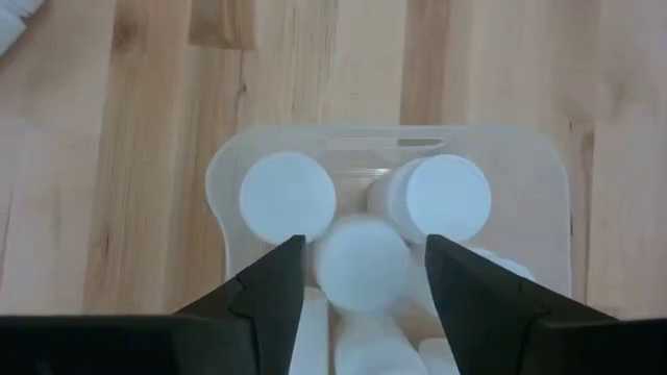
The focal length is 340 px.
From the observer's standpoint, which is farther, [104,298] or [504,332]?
[104,298]

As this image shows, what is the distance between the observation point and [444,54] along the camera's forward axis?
21.4 centimetres

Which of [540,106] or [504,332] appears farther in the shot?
[540,106]

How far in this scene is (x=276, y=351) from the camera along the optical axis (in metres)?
0.07

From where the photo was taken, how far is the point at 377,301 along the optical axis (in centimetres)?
12.9

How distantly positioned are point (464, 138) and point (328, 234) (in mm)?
128

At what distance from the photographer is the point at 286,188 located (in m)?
0.13

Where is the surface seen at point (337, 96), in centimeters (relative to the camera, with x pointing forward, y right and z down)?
(20.7, 0.2, -5.7)

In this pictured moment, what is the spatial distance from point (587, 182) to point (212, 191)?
0.778 feet

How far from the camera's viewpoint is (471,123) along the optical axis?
213 millimetres

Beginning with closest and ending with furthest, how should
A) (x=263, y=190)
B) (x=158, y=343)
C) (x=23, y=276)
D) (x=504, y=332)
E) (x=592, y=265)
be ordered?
(x=158, y=343) → (x=504, y=332) → (x=263, y=190) → (x=23, y=276) → (x=592, y=265)

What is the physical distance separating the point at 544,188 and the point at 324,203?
0.534 ft

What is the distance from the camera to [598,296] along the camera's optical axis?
0.21m

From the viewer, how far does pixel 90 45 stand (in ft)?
0.64

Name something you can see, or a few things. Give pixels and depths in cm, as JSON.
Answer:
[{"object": "basket", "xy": [542, 166], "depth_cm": 21.6}, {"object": "pill bottle", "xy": [363, 264], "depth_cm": 12.9}]

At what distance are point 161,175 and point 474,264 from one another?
179 millimetres

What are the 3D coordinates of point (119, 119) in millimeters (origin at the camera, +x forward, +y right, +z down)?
(196, -126, -41)

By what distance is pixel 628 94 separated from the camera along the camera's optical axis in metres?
0.22
